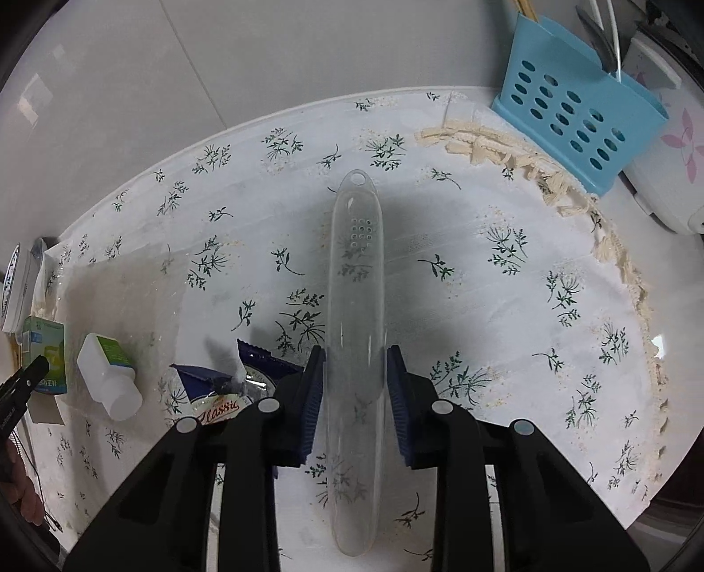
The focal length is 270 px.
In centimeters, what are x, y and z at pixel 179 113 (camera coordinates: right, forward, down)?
(-18.8, 20.7, -18.6)

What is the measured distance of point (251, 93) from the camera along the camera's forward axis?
8.65 inches

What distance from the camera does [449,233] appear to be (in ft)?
0.62

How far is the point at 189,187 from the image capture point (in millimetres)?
232

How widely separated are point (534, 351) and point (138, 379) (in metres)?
0.32

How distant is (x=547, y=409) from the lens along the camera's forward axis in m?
0.14

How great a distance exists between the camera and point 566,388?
144 mm

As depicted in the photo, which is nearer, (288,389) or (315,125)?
(288,389)

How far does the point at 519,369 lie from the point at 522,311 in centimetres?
4.1

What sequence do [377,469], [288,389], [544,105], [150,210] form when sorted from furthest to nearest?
1. [150,210]
2. [544,105]
3. [377,469]
4. [288,389]

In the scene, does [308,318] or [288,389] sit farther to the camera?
[308,318]

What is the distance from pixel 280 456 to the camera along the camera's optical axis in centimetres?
6.2

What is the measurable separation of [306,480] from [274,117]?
0.33m

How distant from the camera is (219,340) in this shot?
0.18m

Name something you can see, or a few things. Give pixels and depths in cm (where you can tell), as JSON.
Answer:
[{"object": "long clear plastic case", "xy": [355, 318]}, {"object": "dark blue snack wrapper", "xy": [227, 389], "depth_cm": 15.5}, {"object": "white appliance", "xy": [662, 167]}, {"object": "green label", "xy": [115, 352]}, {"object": "blue perforated holder", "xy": [578, 127]}]

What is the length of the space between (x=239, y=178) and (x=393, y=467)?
26.4 centimetres

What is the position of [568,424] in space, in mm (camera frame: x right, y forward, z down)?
(160, 134, 103)

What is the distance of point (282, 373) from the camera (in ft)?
0.50
